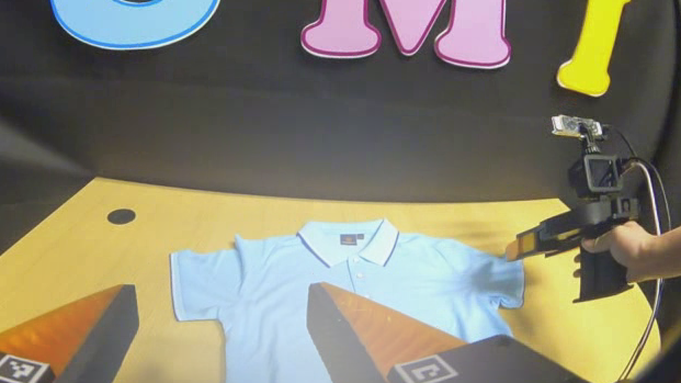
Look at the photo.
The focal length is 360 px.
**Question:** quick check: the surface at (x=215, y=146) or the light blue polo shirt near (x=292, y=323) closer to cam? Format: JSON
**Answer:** {"value": "light blue polo shirt near (x=292, y=323)"}

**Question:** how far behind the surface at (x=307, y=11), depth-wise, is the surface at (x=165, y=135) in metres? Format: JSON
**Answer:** {"value_m": 0.108}

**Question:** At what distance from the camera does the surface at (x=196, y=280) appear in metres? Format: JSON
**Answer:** {"value_m": 0.439}

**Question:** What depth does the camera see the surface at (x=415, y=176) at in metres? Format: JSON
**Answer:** {"value_m": 0.652}

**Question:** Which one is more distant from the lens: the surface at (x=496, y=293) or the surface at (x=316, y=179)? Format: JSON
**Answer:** {"value": "surface at (x=316, y=179)"}

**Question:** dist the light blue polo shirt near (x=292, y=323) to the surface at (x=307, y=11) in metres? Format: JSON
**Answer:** {"value_m": 0.463}

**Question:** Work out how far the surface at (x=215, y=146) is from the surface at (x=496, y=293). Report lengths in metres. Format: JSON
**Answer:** {"value_m": 0.541}

